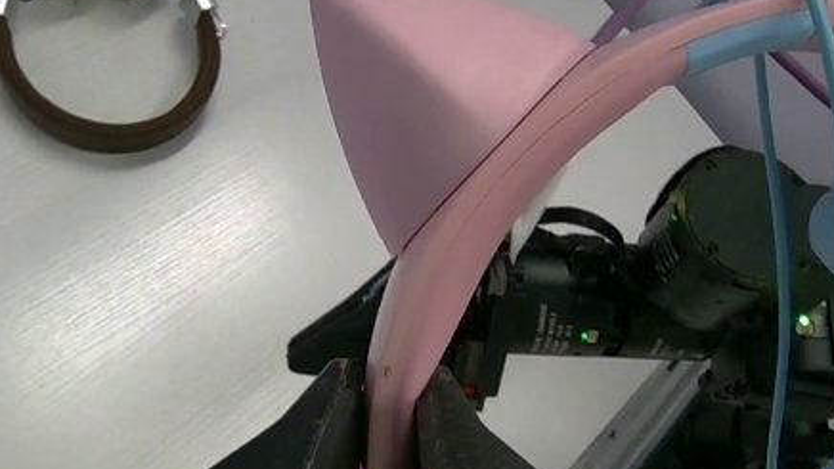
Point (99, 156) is 0 centimetres above the table.
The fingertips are 37 centimetres off the table.
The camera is 50 centimetres above the table.
